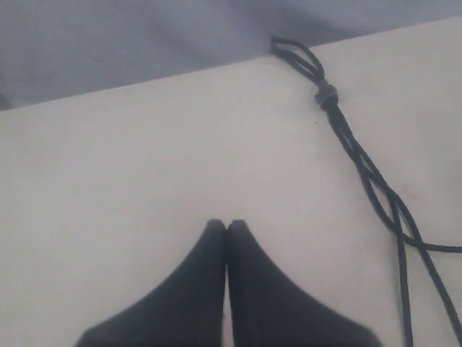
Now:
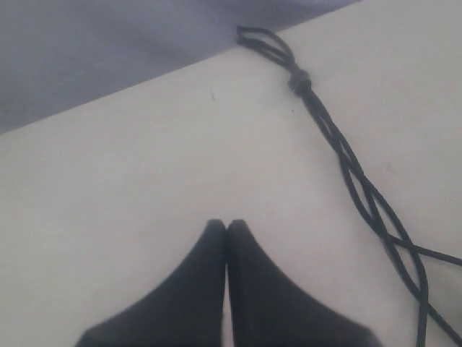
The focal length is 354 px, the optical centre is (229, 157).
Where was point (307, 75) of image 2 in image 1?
[335, 91]
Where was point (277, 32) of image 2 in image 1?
[310, 47]
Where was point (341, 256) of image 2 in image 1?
[351, 267]
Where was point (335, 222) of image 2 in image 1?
[348, 234]
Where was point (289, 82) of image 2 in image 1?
[316, 96]
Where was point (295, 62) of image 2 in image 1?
[324, 78]
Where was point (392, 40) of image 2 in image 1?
[421, 70]
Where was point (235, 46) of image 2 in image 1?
[267, 55]
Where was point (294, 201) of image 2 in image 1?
[309, 208]
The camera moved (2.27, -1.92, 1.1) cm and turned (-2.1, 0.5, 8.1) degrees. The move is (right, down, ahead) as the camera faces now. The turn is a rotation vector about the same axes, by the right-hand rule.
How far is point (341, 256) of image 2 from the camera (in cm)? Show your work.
In image 1: (351, 267)
Lens distortion: small
Corrected for the turn = (351, 267) rotated by (2.1, -0.5, -8.1) degrees = (360, 235)
Parallax in y = 235 − 256 = -21 px
Pixels from centre = 235 − 157 = 78 px
Depth = (focal length × move down − pixels from centre × move ahead) ÷ parallax = (354 × (-1.92) − 78 × 1.1) ÷ (-21) = (-679.68 − 85.8) ÷ (-21) = -765.48 ÷ (-21) = 36.5 cm
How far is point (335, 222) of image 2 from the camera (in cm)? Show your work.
In image 1: (348, 234)
Lens distortion: small
Corrected for the turn = (348, 234) rotated by (2.1, -0.5, -8.1) degrees = (352, 203)
Parallax in y = 203 − 222 = -19 px
Pixels from centre = 203 − 157 = 46 px
Depth = (focal length × move down − pixels from centre × move ahead) ÷ parallax = (354 × (-1.92) − 46 × 1.1) ÷ (-19) = (-679.68 − 50.6) ÷ (-19) = -730.28 ÷ (-19) = 38.4 cm
